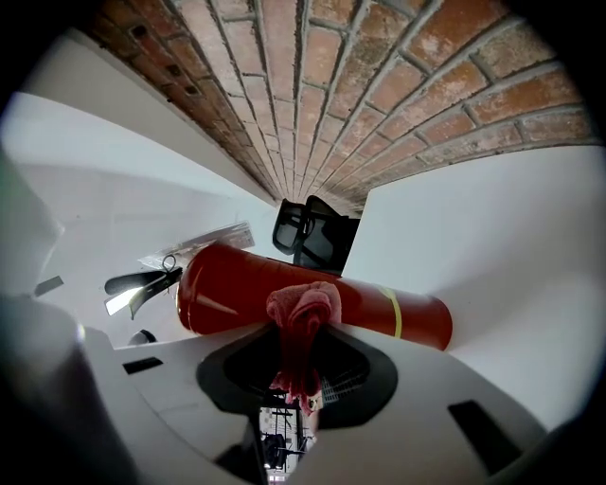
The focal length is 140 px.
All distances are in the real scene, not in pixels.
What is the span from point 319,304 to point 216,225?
3.007m

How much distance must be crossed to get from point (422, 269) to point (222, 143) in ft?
2.756

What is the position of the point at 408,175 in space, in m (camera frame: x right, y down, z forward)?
(0.342, -0.231, 0.356)

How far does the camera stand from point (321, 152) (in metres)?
0.438

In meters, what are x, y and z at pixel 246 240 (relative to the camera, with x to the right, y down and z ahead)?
(-0.076, -0.014, 0.201)

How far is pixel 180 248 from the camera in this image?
145 millimetres

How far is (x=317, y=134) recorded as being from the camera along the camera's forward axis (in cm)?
33.6

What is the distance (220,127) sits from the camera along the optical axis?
1.219ft

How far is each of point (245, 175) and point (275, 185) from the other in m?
0.411

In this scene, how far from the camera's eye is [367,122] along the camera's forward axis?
0.228 m

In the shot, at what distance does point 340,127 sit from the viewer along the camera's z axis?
0.275 m

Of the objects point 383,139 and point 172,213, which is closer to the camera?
point 383,139

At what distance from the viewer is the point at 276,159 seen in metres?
0.611

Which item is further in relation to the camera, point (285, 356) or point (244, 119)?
point (244, 119)

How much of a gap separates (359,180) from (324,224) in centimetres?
37.1

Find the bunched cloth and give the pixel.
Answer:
[301,322]

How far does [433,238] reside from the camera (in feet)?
0.822

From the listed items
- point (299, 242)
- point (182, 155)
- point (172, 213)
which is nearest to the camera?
point (182, 155)
